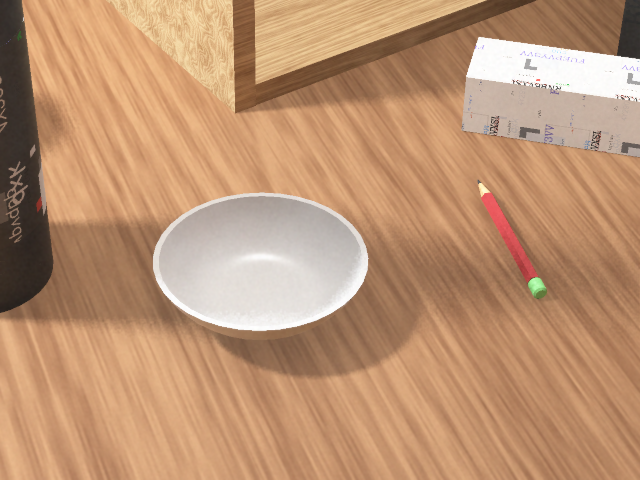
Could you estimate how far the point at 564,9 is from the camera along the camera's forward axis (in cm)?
102.9

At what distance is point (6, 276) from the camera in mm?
776

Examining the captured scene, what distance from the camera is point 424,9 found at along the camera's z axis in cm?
99.7

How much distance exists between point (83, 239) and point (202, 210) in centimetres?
7.1

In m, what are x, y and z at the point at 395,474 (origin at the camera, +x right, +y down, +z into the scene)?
(0.034, 0.107, 0.707)

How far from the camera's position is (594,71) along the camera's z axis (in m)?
0.899

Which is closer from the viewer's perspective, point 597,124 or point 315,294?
point 315,294

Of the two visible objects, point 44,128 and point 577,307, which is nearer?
point 577,307

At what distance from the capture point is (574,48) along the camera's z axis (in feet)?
3.252

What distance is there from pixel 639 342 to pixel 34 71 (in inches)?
16.27

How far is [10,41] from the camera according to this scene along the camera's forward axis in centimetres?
70.8

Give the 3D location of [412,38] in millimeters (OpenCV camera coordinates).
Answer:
(59, -128, 986)

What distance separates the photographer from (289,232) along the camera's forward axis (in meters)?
0.820

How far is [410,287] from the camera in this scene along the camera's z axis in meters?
0.808

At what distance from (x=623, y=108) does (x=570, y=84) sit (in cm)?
3.3

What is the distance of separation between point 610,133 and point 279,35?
0.217 meters

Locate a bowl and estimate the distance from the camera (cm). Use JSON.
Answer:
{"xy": [260, 264], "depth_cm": 81.4}

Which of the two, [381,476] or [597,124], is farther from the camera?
[597,124]
